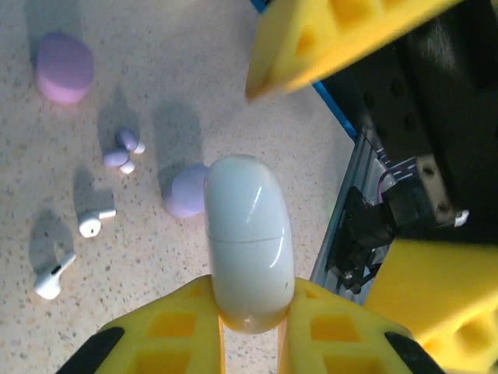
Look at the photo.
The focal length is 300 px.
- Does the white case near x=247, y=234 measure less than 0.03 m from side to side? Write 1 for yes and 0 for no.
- 1
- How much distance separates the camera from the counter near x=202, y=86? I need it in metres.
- 0.388 m
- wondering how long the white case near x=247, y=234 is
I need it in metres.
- 0.042 m
